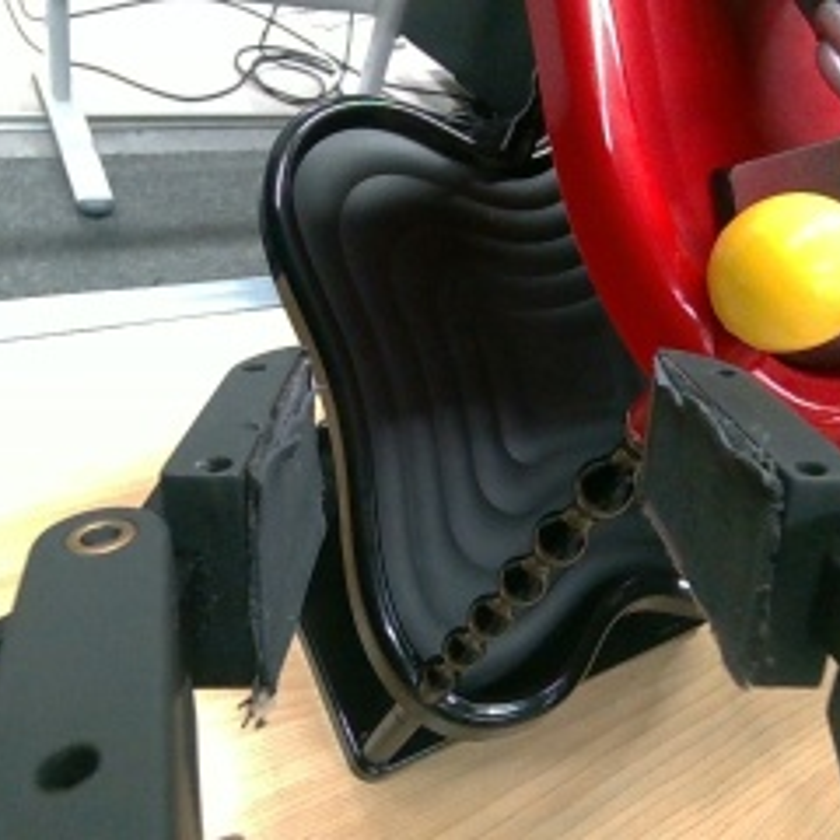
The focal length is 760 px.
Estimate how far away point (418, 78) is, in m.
2.249
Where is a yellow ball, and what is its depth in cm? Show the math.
Pixel: (792, 267)
Endpoints: (792, 194), (792, 351)
Size in the image = 351 − 194 = 157 px
Real size ≈ 3.1 cm
Depth = focal length × real size ÷ size in the image = 760 × 3.1 ÷ 157 = 15.0 cm
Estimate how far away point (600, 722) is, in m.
0.456
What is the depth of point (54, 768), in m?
0.050
